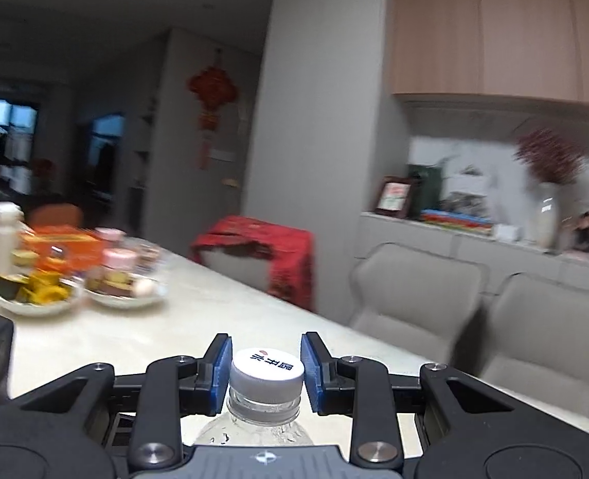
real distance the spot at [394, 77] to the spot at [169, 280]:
1.29 metres
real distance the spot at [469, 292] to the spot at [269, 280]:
0.63 metres
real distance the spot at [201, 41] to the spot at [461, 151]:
2.42 metres
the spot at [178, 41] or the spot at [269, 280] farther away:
The spot at [178, 41]
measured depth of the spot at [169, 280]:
0.89 metres
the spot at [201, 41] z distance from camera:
2.94 metres
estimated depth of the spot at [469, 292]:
1.05 metres
